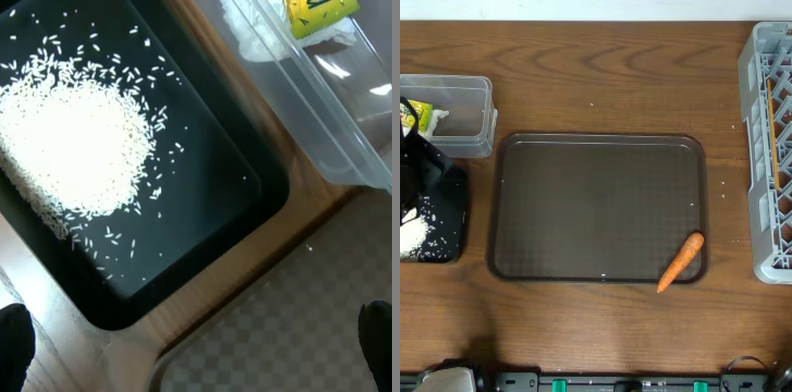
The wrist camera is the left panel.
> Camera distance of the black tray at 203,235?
0.305 m
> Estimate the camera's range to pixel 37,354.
0.289 m
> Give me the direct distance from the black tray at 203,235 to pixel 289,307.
0.103 m
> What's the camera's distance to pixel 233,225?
0.307 m
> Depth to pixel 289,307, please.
0.316 m
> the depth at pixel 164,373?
0.301 m
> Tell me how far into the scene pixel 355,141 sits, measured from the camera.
0.226 m
